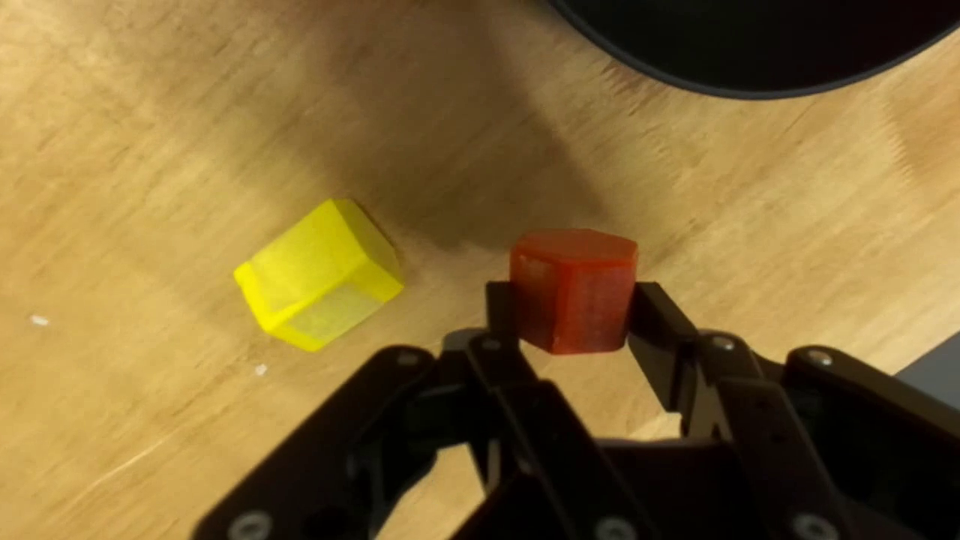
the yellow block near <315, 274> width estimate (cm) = 5.1
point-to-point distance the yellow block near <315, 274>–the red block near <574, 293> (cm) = 7.9
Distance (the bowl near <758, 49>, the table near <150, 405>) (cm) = 24.9
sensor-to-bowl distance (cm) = 16.0
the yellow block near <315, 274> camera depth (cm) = 16.9
